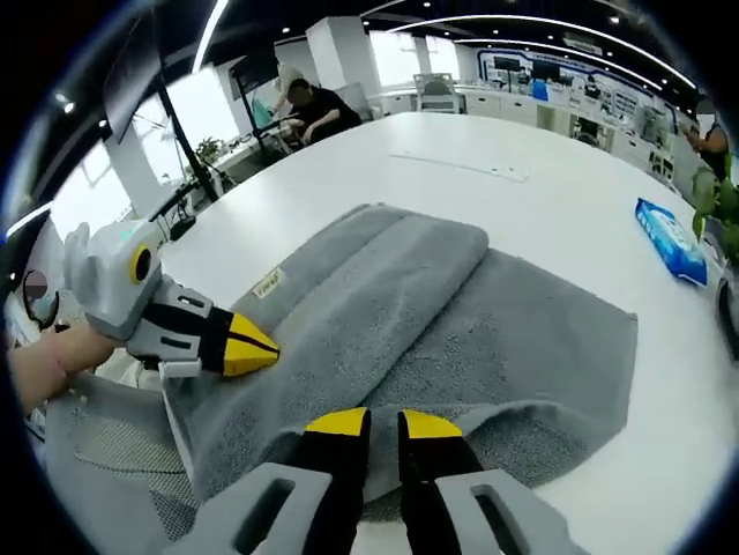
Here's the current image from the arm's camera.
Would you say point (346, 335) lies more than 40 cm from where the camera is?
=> No
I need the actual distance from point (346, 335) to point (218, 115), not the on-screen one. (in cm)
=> 414.1 cm
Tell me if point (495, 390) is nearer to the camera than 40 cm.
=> Yes
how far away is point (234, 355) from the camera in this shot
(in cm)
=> 15.9 cm
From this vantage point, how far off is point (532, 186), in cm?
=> 31.0 cm
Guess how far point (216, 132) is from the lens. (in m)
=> 2.381 m
